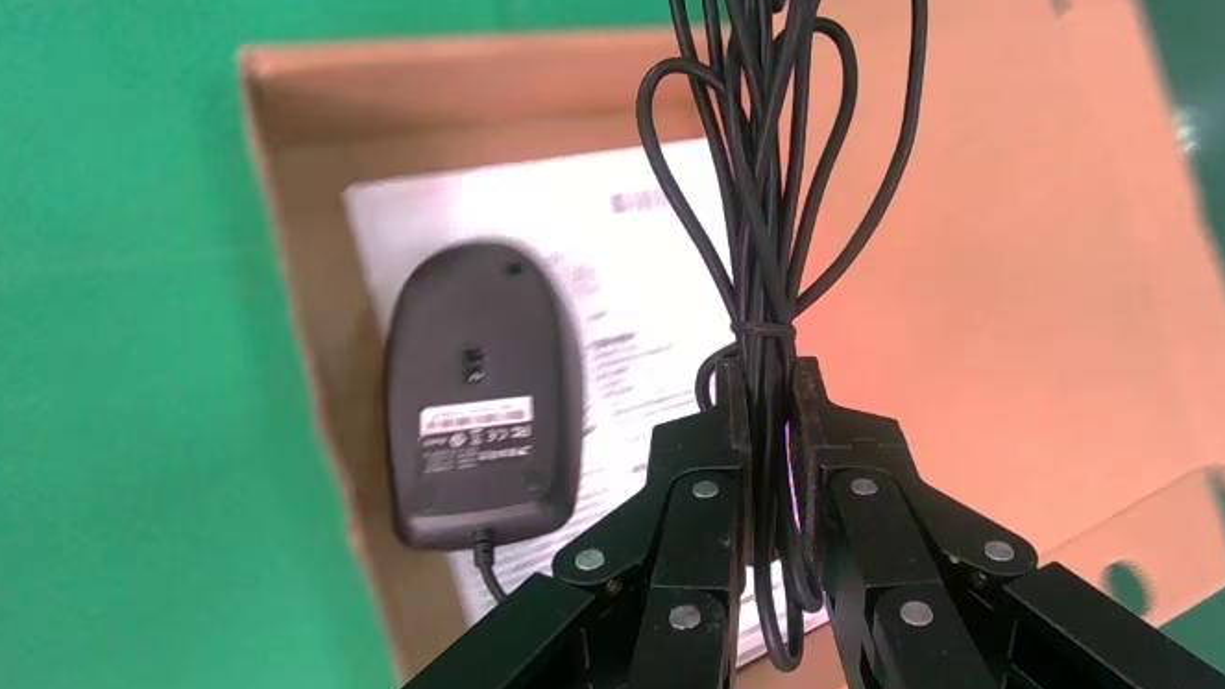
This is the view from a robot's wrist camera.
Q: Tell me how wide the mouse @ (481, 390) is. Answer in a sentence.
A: I'd say 6.0 cm.
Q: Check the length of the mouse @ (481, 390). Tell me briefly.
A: Probably 10.9 cm.
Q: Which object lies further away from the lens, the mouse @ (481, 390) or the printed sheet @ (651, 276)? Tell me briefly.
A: Probably the printed sheet.
